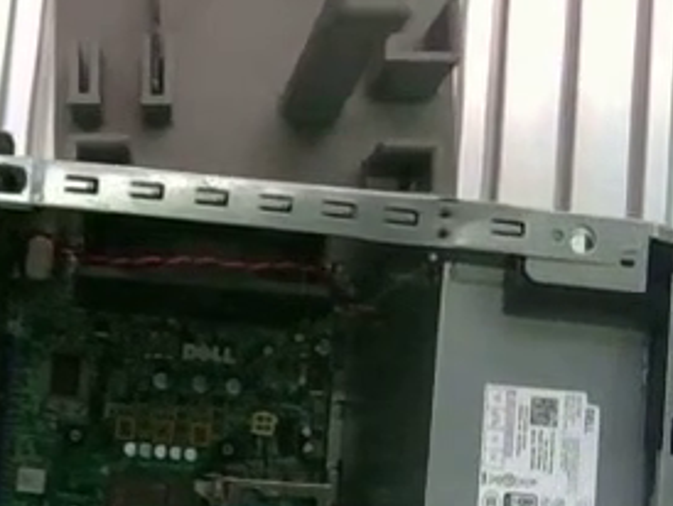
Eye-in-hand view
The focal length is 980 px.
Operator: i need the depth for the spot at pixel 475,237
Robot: About 351mm.
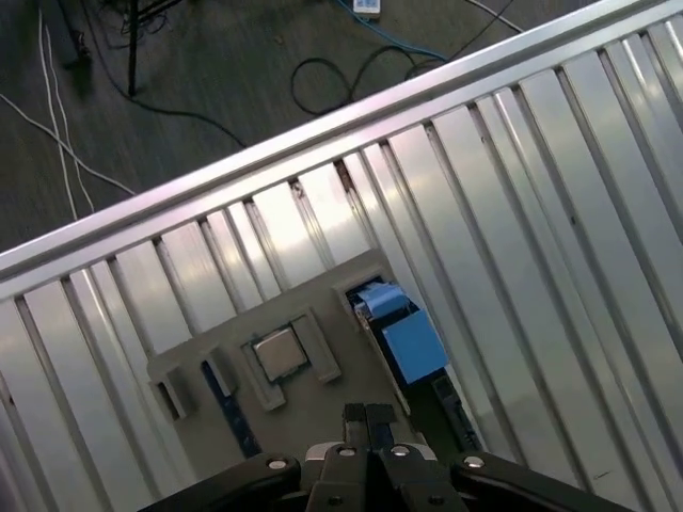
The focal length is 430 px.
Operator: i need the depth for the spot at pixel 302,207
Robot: About 349mm.
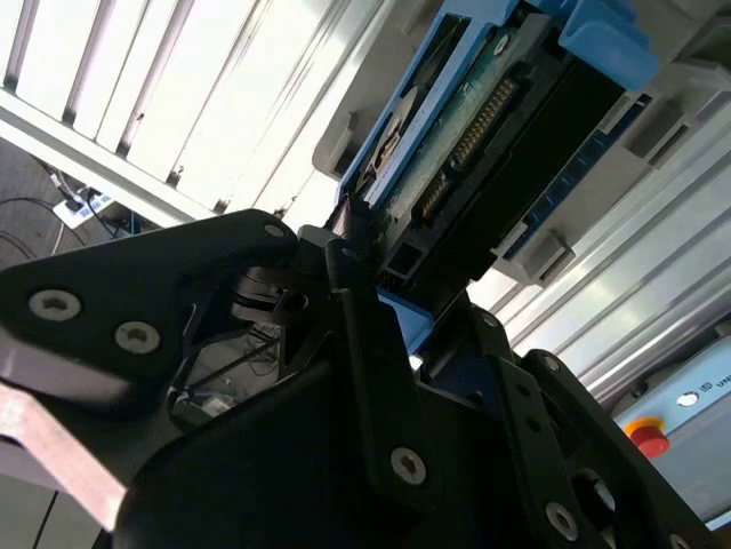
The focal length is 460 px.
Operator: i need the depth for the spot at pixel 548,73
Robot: About 98mm.
